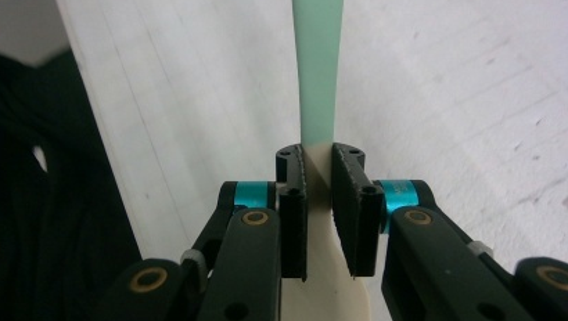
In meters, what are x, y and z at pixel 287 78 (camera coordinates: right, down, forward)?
(0.002, -0.050, 0.182)

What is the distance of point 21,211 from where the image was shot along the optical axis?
0.25 m

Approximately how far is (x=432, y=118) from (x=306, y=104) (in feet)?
0.35

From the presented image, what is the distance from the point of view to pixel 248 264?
0.177 ft

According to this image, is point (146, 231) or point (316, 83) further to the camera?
point (146, 231)

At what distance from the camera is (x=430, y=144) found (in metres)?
0.16

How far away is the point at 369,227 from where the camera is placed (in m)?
0.07

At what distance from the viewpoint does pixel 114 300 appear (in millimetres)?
48

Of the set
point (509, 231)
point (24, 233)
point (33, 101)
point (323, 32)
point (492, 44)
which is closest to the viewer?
point (323, 32)

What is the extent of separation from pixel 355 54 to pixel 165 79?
0.12m

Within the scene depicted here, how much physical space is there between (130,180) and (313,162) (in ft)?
0.40

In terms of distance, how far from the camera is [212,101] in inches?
7.19

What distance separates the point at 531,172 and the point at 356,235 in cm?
13.5

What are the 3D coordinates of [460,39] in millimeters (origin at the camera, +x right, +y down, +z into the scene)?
(106, -73, 178)

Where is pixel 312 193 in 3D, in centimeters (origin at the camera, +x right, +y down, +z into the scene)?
(1.0, 1.2, 10.9)

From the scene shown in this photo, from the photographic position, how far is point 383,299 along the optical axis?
0.441 ft

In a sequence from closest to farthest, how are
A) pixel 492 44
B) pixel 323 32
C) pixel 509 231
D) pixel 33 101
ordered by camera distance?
pixel 323 32 → pixel 509 231 → pixel 492 44 → pixel 33 101

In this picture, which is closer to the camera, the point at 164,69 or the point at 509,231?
the point at 509,231

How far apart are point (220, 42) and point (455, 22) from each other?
0.479ft

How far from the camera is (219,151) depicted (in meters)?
0.17

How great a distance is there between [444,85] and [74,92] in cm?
33.1

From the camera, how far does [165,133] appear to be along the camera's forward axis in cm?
18.0

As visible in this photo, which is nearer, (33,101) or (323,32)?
(323,32)
